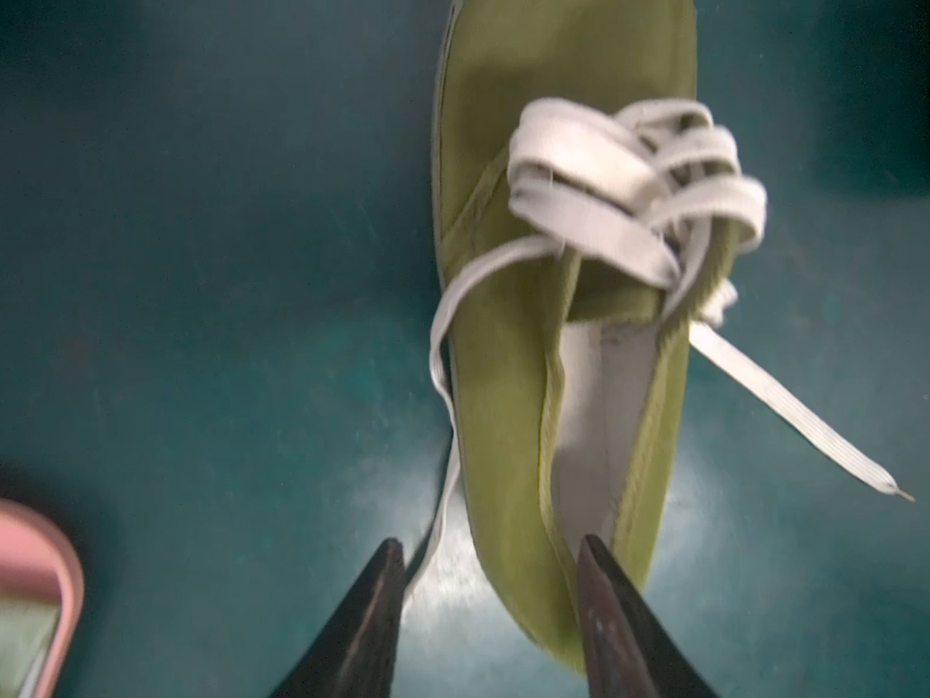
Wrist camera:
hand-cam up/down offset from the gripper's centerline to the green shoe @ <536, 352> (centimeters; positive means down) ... -3.0
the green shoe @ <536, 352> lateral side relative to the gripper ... right
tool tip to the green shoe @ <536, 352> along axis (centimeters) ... 4.6
